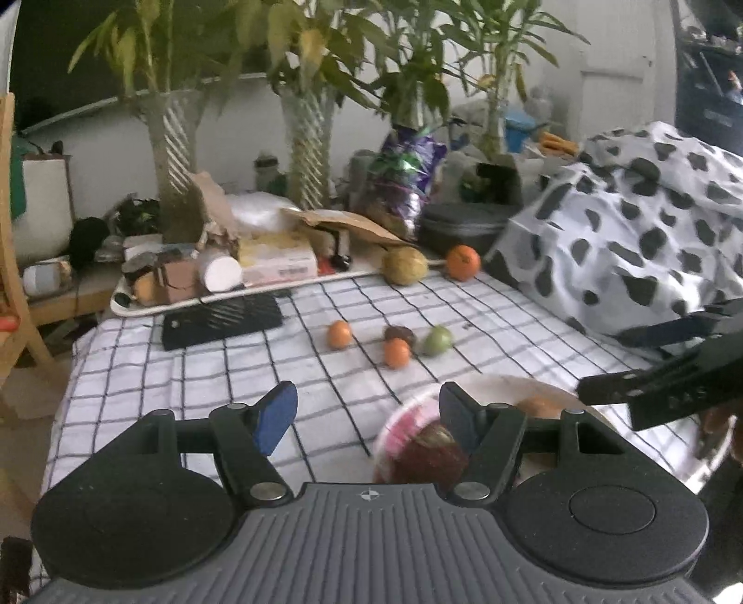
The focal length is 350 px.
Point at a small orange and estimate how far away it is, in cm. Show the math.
Position in the image: (463, 260)
Opposite edges: (463, 245), (463, 281)
Apparent size = 281 - 245 = 36 px
Physical size ~ 5.2 cm
Depth = focal length * physical size / apparent size = 350 * 5.2 / 36 = 50.6 cm
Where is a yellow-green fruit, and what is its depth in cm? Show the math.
Position in the image: (403, 265)
Opposite edges: (382, 265), (427, 265)
Apparent size = 427 - 382 = 45 px
Physical size ~ 6.3 cm
Depth = focal length * physical size / apparent size = 350 * 6.3 / 45 = 49.0 cm
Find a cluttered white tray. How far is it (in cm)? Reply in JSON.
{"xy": [367, 254], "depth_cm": 54.9}
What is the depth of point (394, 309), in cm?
42.5
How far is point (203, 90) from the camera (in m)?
0.444
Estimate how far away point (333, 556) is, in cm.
4.4
